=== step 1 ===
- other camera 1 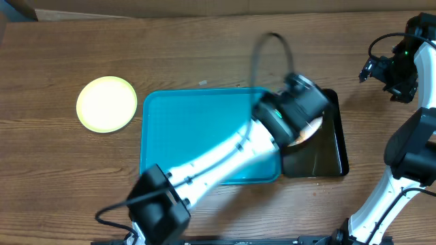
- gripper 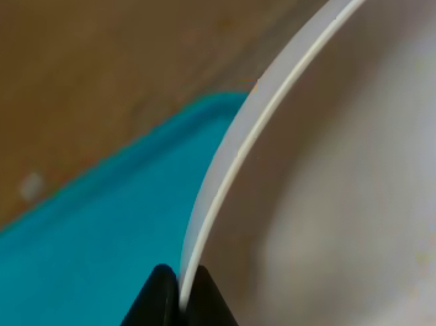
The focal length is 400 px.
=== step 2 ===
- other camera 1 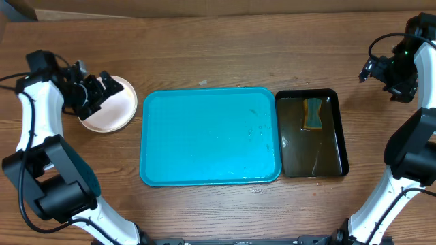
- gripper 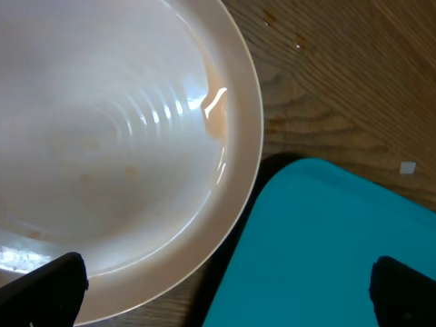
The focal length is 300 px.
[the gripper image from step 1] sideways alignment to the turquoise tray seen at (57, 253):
10.7 centimetres to the left
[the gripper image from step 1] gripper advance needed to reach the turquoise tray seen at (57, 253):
19.7 centimetres
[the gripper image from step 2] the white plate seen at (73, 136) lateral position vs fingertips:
8.2 centimetres to the left
